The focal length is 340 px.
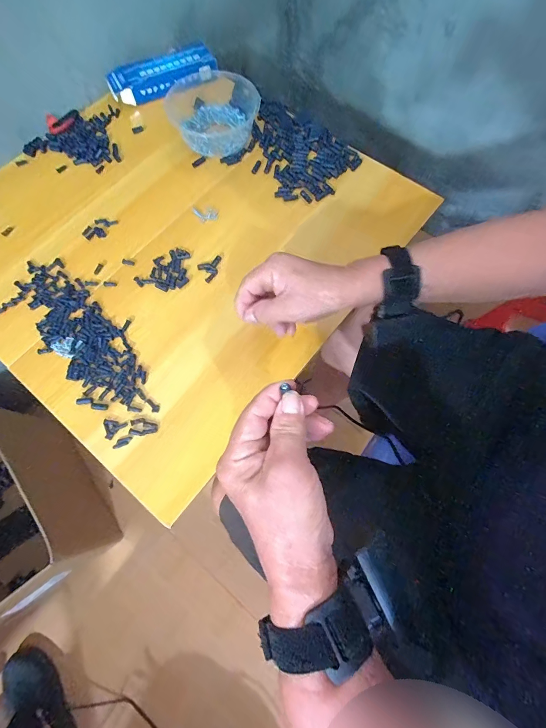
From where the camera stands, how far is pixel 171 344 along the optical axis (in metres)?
0.44

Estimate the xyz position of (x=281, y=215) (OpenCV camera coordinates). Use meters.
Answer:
(0.013, -0.224, 0.507)

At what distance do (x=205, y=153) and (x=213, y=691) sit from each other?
1.10 meters

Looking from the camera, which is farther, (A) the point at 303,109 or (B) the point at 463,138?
(A) the point at 303,109

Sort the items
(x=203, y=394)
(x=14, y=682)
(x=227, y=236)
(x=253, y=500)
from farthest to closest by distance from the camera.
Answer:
(x=14, y=682) → (x=227, y=236) → (x=203, y=394) → (x=253, y=500)

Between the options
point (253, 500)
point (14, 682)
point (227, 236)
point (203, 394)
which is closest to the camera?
point (253, 500)

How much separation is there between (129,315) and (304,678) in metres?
0.42

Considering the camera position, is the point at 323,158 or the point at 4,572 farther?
the point at 4,572

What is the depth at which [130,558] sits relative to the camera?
828 mm

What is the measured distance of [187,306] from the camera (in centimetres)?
45.3

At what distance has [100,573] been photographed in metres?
0.81

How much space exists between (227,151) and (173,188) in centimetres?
10.5

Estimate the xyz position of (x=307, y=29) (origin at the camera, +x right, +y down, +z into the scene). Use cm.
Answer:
(7.5, -73.9, 74.1)

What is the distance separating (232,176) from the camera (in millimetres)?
523

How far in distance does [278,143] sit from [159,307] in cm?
33.4

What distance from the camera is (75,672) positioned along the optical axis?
74.8 centimetres

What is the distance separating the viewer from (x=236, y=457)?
230 millimetres

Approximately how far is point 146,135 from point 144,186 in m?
0.10

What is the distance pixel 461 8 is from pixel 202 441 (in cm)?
82.1

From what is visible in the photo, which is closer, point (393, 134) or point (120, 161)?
point (120, 161)

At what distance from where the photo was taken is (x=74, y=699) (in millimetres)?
734

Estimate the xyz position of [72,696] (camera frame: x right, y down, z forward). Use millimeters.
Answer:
(-439, 729, 736)

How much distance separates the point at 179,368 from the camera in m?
0.43
